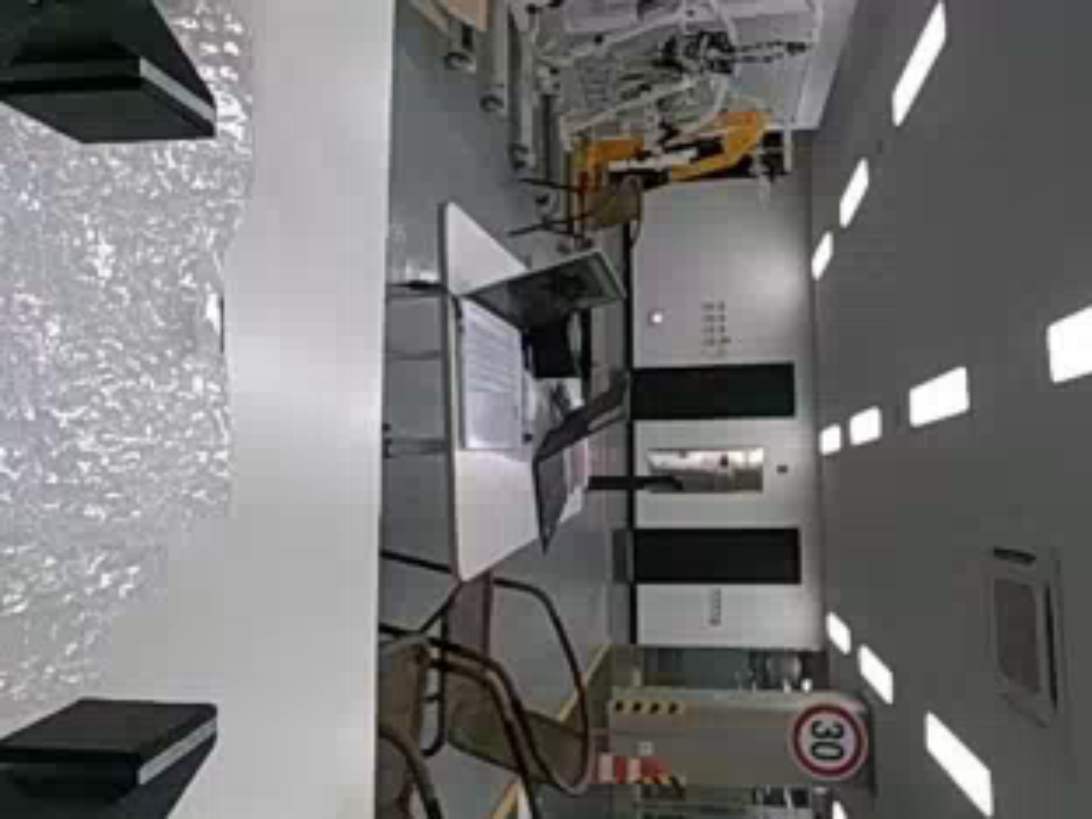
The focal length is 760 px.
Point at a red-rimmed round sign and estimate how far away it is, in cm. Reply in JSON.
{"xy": [827, 733], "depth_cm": 444.6}
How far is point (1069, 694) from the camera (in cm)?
323.9
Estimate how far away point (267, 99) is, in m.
0.482
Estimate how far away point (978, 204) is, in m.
4.223
